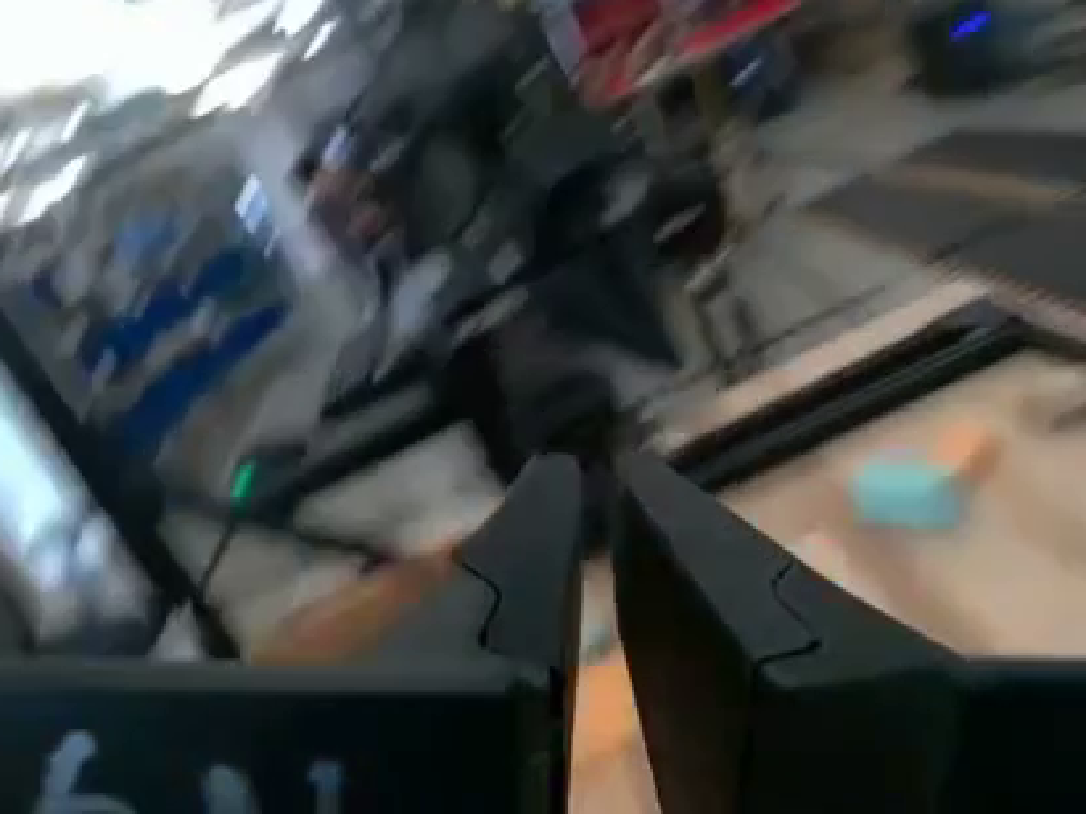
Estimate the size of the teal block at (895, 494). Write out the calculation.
Actual size ~ 7.0 cm
Edge pixels: (852, 494), (957, 494)
Size in pixels = 957 - 852 = 105 px
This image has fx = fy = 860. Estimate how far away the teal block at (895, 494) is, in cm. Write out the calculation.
Depth = focal length * actual size / size in pixels = 860 * 7.0 / 105 = 57.3 cm
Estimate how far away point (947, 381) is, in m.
0.70
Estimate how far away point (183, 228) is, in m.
3.01
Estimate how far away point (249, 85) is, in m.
3.07
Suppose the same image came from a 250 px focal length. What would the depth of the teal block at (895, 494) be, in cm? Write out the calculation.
Depth = focal length * actual size / size in pixels = 250 * 7.0 / 105 = 16.7 cm
